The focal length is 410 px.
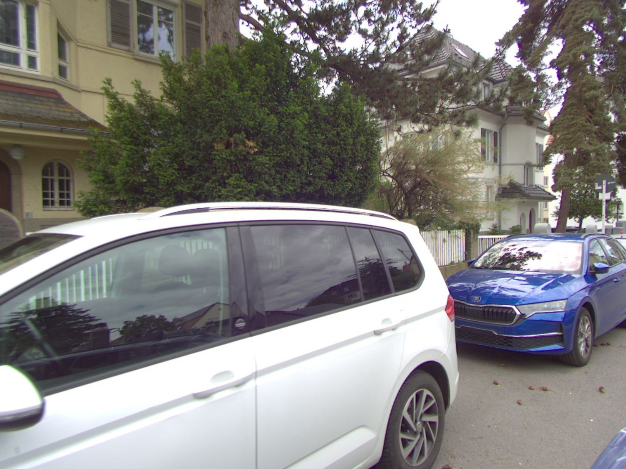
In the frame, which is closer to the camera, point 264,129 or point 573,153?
point 264,129

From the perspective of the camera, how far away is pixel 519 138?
2492cm

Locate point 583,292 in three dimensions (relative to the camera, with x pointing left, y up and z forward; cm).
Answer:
(-302, -62, 466)

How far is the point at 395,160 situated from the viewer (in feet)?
32.7

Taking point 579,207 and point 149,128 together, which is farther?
point 579,207

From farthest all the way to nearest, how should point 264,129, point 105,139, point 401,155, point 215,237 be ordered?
point 401,155, point 105,139, point 264,129, point 215,237

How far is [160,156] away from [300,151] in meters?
2.06

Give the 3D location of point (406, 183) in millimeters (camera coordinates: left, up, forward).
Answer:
(-2385, 1270, 10585)

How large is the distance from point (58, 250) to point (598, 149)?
77.6 feet

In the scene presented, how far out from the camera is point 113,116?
6029 millimetres

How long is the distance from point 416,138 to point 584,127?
14.7 meters

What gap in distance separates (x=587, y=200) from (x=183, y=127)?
2821 centimetres

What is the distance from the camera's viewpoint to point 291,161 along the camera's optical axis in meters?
6.26

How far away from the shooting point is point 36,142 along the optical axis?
8173 mm

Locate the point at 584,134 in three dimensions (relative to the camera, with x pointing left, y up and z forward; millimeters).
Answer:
(-12858, 4599, 19673)

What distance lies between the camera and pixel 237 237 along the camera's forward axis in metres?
1.80

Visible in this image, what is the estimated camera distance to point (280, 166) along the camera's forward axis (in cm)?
620

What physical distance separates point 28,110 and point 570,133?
21.9 meters

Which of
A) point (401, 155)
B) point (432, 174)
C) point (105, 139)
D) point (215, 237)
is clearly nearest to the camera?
point (215, 237)

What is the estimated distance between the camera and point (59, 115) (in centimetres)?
861

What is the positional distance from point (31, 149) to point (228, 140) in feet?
19.0

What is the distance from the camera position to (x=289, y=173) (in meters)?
6.25

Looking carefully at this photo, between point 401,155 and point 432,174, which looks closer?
point 432,174
